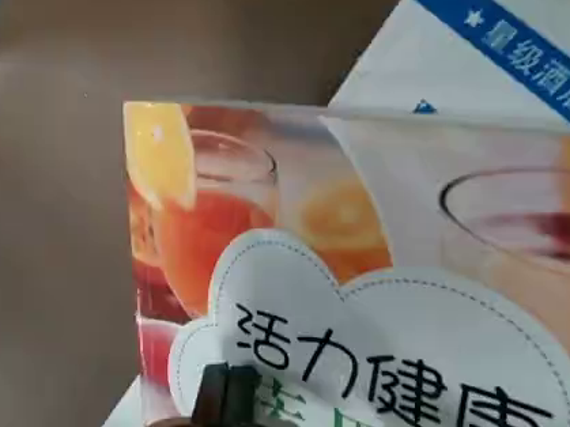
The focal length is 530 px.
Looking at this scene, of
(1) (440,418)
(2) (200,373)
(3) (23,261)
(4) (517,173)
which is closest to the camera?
(4) (517,173)

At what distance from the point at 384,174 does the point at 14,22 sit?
24.0 cm

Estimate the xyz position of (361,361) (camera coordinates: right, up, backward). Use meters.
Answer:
(0.019, -0.036, -0.131)

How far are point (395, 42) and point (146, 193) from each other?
79 mm

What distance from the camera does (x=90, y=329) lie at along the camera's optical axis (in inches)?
11.33

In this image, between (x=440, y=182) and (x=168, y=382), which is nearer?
(x=440, y=182)

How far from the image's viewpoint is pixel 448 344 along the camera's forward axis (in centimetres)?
11.9

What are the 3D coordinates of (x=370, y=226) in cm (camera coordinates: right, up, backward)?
(1.9, -0.3, -12.0)

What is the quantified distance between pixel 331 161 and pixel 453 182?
0.027 m

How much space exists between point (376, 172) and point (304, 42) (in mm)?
85

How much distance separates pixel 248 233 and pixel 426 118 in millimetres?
53

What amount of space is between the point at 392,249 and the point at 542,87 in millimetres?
45

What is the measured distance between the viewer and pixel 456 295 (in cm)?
11.5

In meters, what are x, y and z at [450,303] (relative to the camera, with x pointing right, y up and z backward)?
(0.036, -0.020, -0.117)

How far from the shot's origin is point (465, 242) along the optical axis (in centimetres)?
11.1

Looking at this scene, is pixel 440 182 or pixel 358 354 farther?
pixel 358 354

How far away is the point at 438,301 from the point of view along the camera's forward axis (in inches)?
4.63

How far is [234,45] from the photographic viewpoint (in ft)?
0.650

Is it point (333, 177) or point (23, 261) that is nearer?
point (333, 177)

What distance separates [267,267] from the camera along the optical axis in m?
0.136

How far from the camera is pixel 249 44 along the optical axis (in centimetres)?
19.5

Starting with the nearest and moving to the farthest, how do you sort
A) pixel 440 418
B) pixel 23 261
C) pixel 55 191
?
pixel 440 418 → pixel 55 191 → pixel 23 261

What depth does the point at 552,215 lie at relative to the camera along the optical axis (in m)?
0.103
